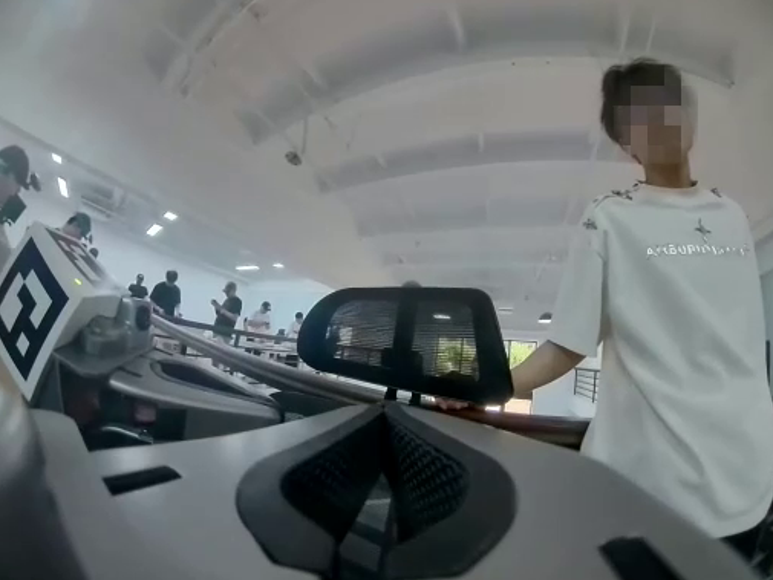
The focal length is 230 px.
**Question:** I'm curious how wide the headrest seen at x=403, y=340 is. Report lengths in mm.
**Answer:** Just about 182mm.

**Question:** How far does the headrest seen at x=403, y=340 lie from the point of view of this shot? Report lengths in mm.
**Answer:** 391mm.

